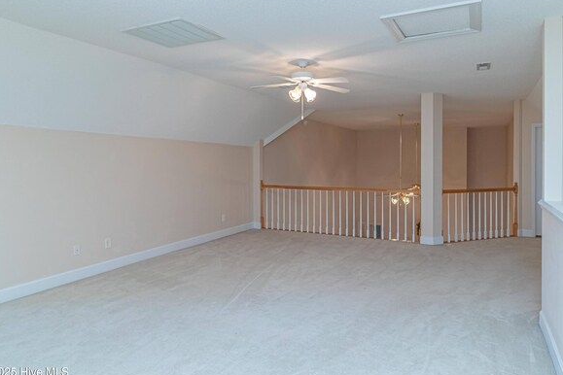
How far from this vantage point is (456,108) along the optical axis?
299 inches

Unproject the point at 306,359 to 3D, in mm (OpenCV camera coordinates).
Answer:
(170, 1154, 2656)

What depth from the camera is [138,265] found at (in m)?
5.18

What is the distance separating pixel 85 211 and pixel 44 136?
0.96 m

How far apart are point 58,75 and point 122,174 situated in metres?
1.64

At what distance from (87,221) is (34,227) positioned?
0.62 meters

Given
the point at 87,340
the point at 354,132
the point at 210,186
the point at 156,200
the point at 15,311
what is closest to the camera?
the point at 87,340

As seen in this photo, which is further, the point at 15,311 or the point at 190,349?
the point at 15,311

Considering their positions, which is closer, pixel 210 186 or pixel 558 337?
pixel 558 337

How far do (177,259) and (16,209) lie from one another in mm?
2043

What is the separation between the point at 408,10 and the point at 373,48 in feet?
3.11

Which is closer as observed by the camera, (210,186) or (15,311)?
(15,311)

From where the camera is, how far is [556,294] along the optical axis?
2.57 metres

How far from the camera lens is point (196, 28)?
335 cm

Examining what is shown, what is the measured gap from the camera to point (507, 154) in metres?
10.3

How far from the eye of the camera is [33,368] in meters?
2.63

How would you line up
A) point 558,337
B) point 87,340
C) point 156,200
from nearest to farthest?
1. point 558,337
2. point 87,340
3. point 156,200

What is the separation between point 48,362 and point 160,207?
3.23 metres

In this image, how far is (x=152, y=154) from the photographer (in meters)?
5.63

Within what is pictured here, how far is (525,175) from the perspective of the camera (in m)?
6.79

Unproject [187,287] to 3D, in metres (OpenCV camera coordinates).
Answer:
(-1.00, 1.06, 4.26)

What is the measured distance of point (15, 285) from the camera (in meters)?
4.00

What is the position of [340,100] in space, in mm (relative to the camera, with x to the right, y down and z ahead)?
(1016, -1488, 6729)
